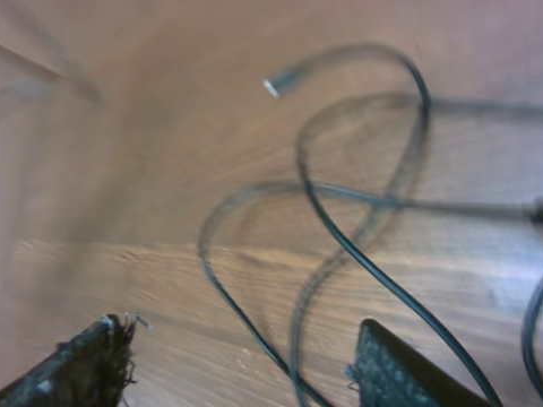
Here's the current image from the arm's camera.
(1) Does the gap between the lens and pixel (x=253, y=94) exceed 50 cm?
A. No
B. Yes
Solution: A. No
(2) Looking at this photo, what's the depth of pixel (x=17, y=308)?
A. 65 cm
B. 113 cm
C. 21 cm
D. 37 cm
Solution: A. 65 cm
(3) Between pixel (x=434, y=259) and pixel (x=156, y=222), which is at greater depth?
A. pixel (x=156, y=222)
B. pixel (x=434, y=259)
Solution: A. pixel (x=156, y=222)
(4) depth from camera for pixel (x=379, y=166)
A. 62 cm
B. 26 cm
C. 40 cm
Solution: B. 26 cm
